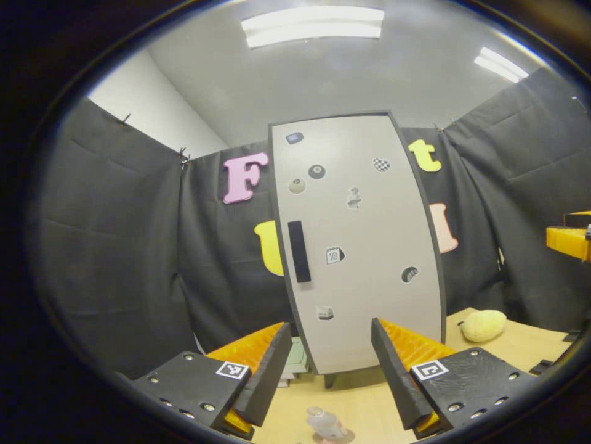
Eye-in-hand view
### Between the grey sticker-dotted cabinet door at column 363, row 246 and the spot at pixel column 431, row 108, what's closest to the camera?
The grey sticker-dotted cabinet door at column 363, row 246 is closer to the camera.

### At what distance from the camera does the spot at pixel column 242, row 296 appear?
Maybe 1.001 meters.

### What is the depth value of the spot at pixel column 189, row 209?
The camera is 1.163 meters from the spot at pixel column 189, row 209.

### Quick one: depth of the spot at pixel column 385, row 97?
Approximately 1.859 meters.

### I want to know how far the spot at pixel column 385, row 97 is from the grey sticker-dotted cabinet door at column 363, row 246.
Around 2.544 meters, point to point.

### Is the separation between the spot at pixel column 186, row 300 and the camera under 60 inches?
Yes

